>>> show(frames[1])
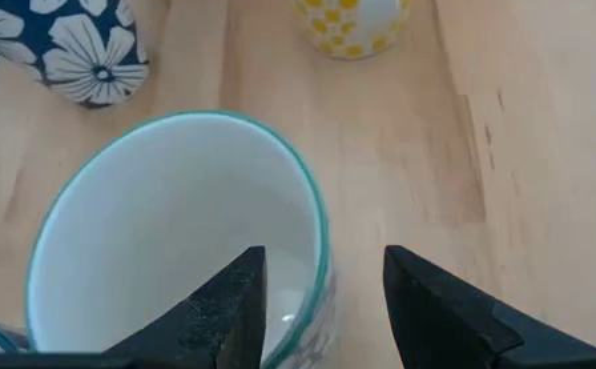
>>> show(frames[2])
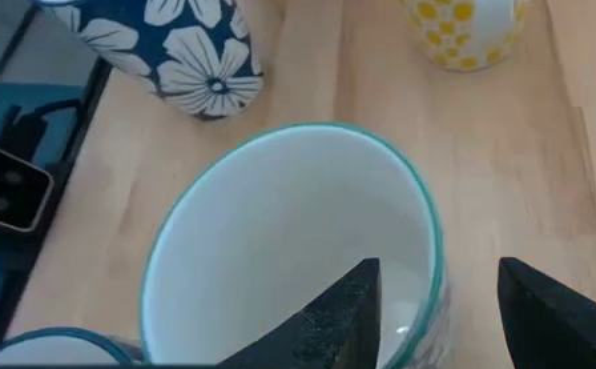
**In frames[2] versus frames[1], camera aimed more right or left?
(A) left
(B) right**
A

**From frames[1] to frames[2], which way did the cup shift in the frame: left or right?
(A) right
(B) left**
A

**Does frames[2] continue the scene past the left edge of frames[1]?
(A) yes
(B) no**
A

